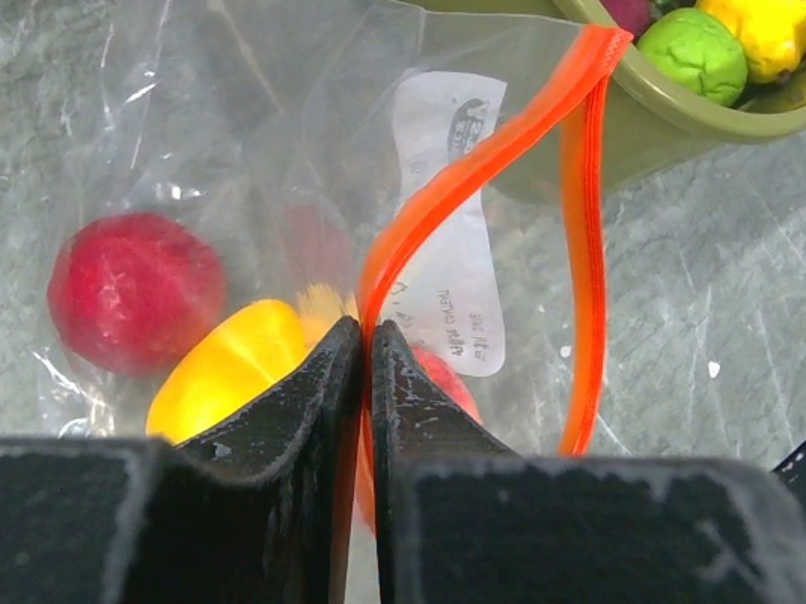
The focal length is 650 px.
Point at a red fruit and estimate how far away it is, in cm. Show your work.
Pixel: (139, 279)
Endpoints: (67, 244), (198, 340)
Apparent size = sqrt((198 - 67)^2 + (340 - 244)^2) = 162 px
Physical size ≈ 7.4 cm
Distance from the camera = focal length * physical size / apparent size = 650 * 7.4 / 162 = 29.7 cm
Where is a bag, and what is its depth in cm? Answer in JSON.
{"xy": [303, 122], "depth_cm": 38.0}
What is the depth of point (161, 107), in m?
0.362
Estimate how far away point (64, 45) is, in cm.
35.5
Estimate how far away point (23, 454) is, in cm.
3.5
